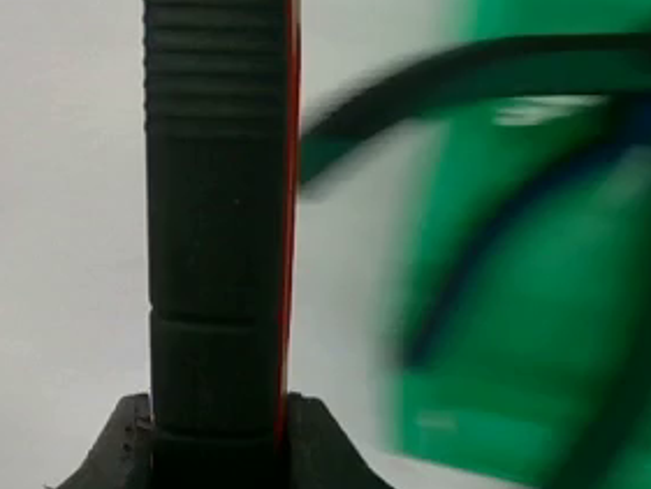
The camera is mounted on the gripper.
the red-and-black ribbed-handled cutter at 218,66 observed depth: 9.9 centimetres.
point 38,251 distance from viewpoint: 33.0 centimetres.
farther-by point 10,395 vs point 232,330: 22.4 centimetres.
point 441,453 depth estimate: 25.7 centimetres.
point 441,453–the red-and-black ribbed-handled cutter at 218,66 distance: 18.2 centimetres.
point 205,103 depth: 10.0 centimetres.
point 163,381 distance to camera: 11.1 centimetres.
point 401,91 range from camera: 19.6 centimetres.
